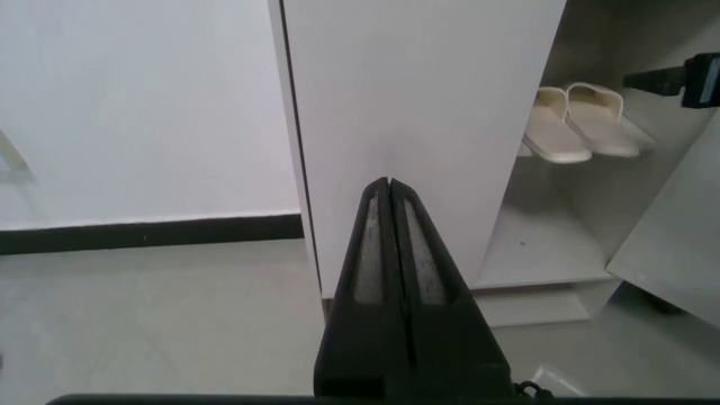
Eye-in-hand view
For the spot at pixel (x=96, y=216) versus the spot at pixel (x=327, y=165), the deeper object is the spot at pixel (x=96, y=216).
In the comparison between the spot at pixel (x=336, y=129) and the spot at pixel (x=54, y=380), the closer to the camera is the spot at pixel (x=336, y=129).
The camera sees the spot at pixel (x=250, y=188) at a depth of 0.780 metres.
The spot at pixel (x=689, y=302) lies at roughly 0.566 metres from the camera.
From the viewpoint of this photo, the spot at pixel (x=635, y=185) is 0.566 metres away.
The segment joining the spot at pixel (x=327, y=165) and the spot at pixel (x=336, y=129) has a length of 0.048 metres.
